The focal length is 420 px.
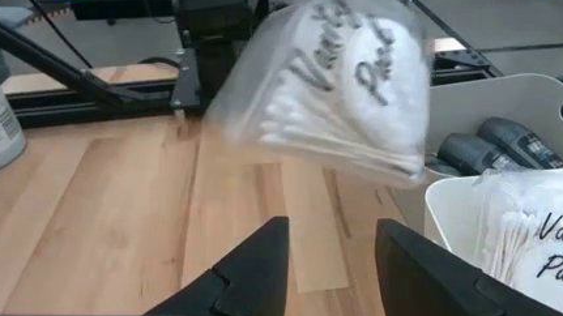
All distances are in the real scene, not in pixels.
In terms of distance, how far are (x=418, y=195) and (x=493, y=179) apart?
0.204 feet

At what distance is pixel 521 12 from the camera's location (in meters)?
3.404

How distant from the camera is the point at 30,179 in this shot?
0.478 meters

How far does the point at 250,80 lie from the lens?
0.180 metres

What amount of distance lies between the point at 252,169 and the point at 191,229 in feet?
0.333

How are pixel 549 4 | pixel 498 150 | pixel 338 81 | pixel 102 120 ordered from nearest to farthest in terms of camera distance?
pixel 338 81
pixel 498 150
pixel 102 120
pixel 549 4

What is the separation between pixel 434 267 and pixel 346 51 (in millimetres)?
113

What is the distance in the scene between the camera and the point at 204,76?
1.823ft

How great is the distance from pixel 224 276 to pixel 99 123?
0.553 m

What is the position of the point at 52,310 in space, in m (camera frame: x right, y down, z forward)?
(-0.178, 0.119, 0.335)

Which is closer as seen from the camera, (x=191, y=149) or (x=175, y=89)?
(x=191, y=149)

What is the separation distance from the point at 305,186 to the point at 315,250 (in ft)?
0.285

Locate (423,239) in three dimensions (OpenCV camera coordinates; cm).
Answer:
(3.0, 1.7, 8.9)

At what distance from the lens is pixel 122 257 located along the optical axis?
1.227 ft

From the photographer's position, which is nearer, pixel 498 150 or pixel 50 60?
pixel 498 150

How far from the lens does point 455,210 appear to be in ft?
0.973

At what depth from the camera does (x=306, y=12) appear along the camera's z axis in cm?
17.9

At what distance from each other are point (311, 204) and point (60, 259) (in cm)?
23.0

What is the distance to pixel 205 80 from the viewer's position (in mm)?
559

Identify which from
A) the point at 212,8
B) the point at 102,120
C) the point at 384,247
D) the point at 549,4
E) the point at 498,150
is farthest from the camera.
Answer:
the point at 549,4

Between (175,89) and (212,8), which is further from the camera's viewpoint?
(175,89)

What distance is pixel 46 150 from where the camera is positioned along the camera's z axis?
52.3 centimetres

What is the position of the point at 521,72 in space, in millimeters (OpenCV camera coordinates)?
(1491, -530, 2545)
